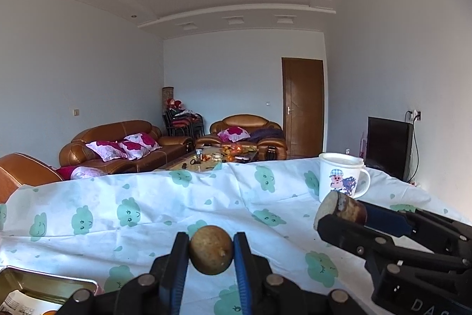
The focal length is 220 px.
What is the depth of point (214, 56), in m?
4.024
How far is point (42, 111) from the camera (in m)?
1.855
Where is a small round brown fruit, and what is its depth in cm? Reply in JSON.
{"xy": [210, 245], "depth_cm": 10.6}
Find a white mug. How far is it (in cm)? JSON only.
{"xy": [341, 171], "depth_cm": 35.0}
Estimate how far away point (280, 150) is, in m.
3.255
